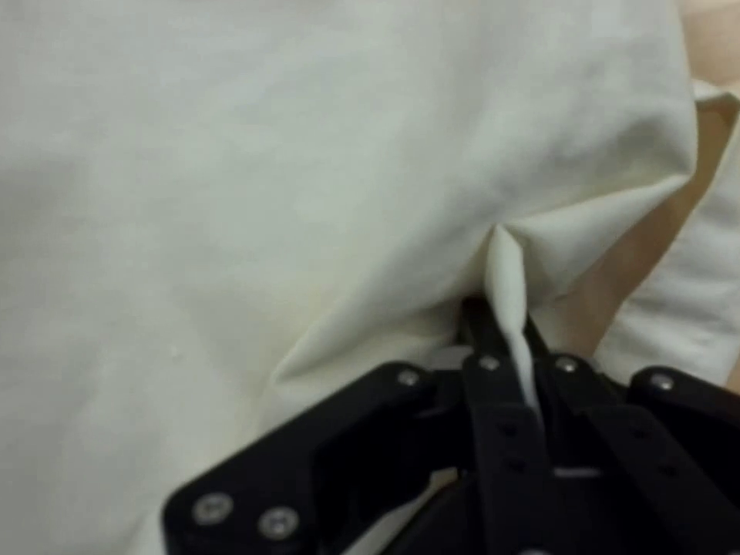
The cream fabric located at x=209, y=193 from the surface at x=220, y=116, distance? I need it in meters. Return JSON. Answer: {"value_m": 0.026}
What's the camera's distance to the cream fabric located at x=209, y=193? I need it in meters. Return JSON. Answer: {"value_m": 0.186}
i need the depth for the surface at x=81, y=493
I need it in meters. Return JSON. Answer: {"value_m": 0.174}
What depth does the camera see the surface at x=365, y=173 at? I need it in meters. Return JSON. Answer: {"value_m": 0.181}
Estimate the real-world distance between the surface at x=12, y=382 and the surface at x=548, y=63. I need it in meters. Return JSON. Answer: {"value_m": 0.195}
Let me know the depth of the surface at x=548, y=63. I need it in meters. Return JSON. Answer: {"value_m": 0.178}
